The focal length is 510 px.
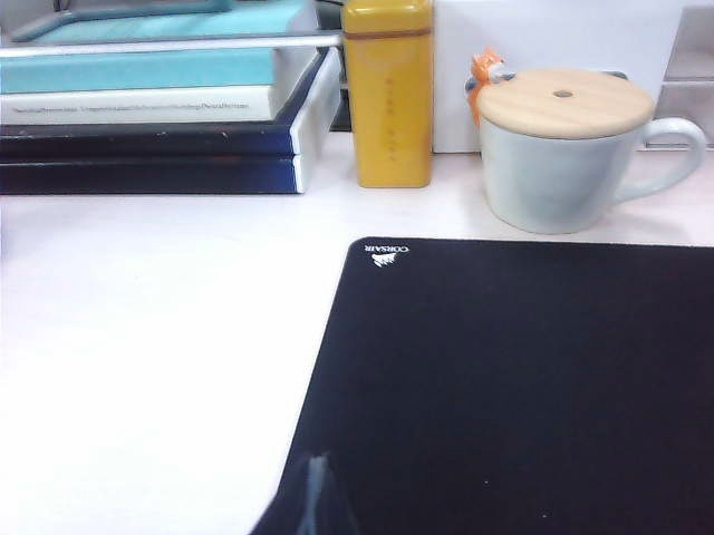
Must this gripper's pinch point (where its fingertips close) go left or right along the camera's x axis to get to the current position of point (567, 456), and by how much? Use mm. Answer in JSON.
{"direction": "right", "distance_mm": 96}

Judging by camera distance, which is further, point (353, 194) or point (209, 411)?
point (353, 194)

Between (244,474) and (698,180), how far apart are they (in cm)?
38.0

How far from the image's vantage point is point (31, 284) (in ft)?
1.183

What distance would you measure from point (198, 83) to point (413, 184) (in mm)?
191

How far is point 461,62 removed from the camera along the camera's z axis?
1.268 feet

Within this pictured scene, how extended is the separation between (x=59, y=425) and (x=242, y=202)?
0.215 m

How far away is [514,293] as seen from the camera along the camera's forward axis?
11.80 inches

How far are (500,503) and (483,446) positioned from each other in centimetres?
2.5

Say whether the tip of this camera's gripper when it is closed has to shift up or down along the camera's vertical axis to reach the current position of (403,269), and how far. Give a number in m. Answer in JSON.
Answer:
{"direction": "up", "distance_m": 0.035}

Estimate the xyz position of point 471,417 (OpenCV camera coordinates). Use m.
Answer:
(0.050, 0.070, 0.234)

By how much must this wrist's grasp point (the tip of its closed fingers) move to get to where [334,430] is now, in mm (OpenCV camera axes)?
(-5, 39, 139)

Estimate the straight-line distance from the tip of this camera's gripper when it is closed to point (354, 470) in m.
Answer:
0.131

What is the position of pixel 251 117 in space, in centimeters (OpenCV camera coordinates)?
(-9.0, -11.9, 40.9)

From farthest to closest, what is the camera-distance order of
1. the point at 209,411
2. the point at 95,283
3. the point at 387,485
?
the point at 95,283 > the point at 209,411 > the point at 387,485

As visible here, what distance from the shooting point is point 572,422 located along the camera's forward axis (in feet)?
0.751

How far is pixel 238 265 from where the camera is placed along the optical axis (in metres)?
0.357

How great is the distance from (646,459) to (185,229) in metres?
0.339

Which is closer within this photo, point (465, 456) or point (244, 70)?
point (465, 456)

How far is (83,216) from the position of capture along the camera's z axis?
0.423m

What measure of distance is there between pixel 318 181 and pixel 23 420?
0.269 meters

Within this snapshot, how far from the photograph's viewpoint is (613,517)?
196 millimetres

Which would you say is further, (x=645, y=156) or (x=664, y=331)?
(x=645, y=156)

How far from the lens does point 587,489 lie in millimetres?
205

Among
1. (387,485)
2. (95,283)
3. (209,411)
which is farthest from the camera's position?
(95,283)

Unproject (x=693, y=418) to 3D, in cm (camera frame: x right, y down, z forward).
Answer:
(14.7, 6.8, 22.7)

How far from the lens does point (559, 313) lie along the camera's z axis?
0.284m
